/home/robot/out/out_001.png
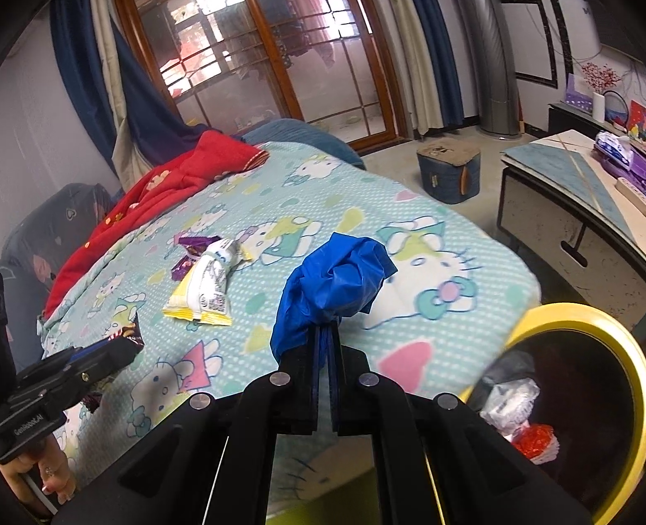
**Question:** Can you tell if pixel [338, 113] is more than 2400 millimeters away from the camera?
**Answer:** no

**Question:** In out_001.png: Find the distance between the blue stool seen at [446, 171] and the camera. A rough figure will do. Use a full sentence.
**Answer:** The distance between the lens and the blue stool seen at [446, 171] is 1013 millimeters.

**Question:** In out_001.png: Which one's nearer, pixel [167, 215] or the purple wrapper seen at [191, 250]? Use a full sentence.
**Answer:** Of pixel [167, 215] and the purple wrapper seen at [191, 250], the lower depth value goes to the purple wrapper seen at [191, 250].

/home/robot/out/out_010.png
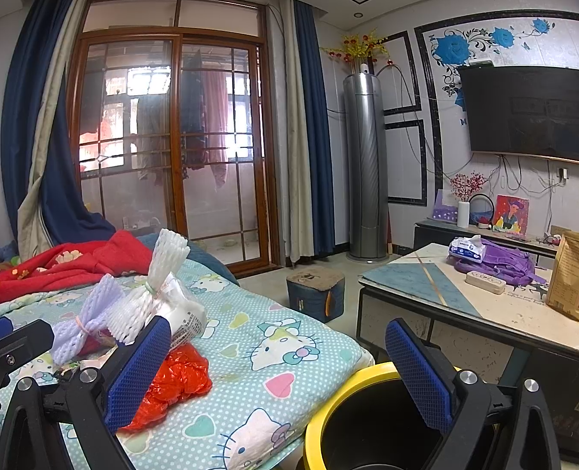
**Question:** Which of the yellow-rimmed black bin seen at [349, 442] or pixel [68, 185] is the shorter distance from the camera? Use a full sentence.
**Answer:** The yellow-rimmed black bin seen at [349, 442] and pixel [68, 185] differ in depth, and the closer of them is the yellow-rimmed black bin seen at [349, 442].

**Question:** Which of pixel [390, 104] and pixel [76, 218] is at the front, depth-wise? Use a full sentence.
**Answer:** Of pixel [390, 104] and pixel [76, 218], nearest the camera position is pixel [76, 218].

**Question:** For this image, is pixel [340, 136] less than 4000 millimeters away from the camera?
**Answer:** yes

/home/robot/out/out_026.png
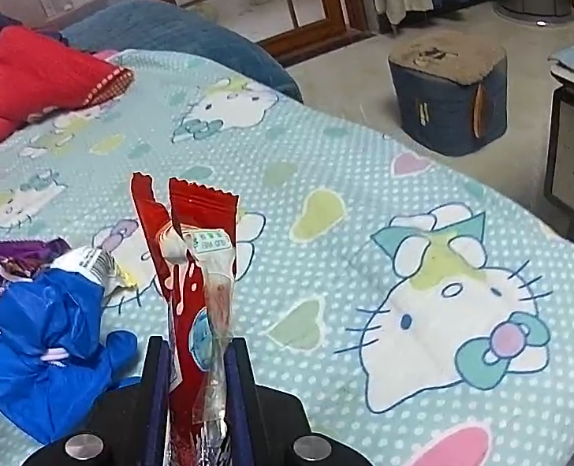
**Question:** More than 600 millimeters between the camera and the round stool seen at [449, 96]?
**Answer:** yes

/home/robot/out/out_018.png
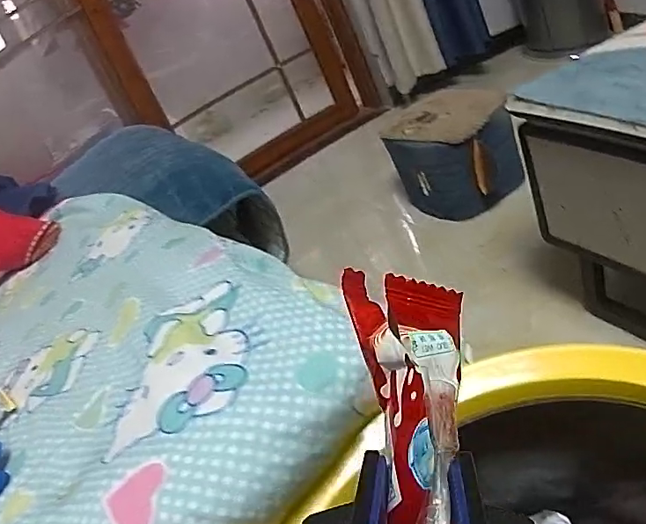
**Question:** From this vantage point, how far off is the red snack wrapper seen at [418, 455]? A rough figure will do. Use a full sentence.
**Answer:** The camera's distance to the red snack wrapper seen at [418, 455] comes out to 108 millimeters.

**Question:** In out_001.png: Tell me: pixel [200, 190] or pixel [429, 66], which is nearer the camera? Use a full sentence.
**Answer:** Between pixel [200, 190] and pixel [429, 66], the one more in the foreground is pixel [200, 190].

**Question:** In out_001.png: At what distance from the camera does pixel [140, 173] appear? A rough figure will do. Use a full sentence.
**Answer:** Pixel [140, 173] lies at roughly 1035 millimeters from the camera.

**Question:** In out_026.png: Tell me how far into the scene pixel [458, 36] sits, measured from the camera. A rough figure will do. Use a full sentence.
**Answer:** The camera is separated from pixel [458, 36] by 1275 millimeters.

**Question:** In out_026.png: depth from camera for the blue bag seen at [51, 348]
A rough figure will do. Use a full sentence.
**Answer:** The z-distance from the camera to the blue bag seen at [51, 348] is 186 millimeters.

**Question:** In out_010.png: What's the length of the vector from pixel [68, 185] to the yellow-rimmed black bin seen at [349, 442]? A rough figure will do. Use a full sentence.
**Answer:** Going straight from pixel [68, 185] to the yellow-rimmed black bin seen at [349, 442] covers 1786 millimeters.

